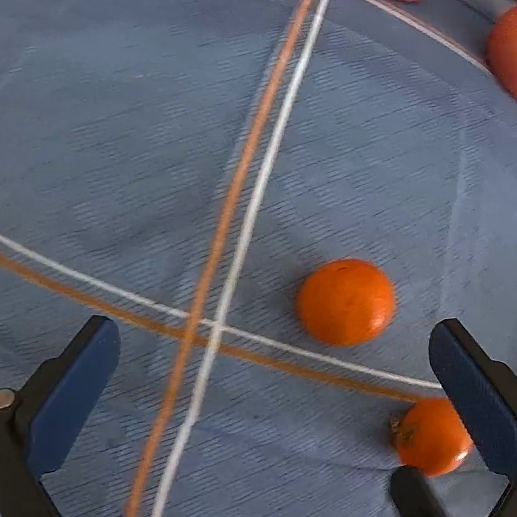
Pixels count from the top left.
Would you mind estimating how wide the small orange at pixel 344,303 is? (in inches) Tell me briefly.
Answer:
The span of the small orange at pixel 344,303 from edge to edge is 1.4 in.
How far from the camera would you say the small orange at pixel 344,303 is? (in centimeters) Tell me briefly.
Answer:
Measured from the camera, the small orange at pixel 344,303 is 12.4 cm away.
